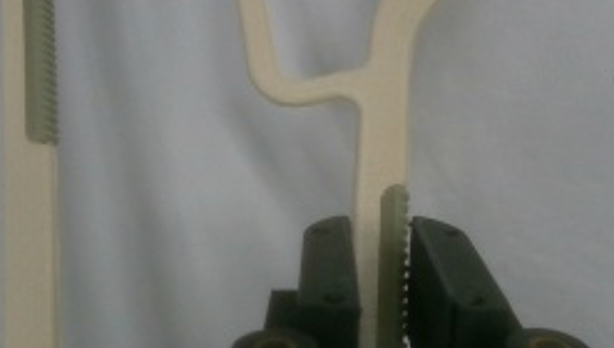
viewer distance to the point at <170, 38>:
161 mm
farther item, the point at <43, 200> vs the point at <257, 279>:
The point at <257, 279>
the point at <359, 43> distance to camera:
158 mm
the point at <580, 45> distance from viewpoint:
157 mm
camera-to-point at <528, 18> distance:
159 mm
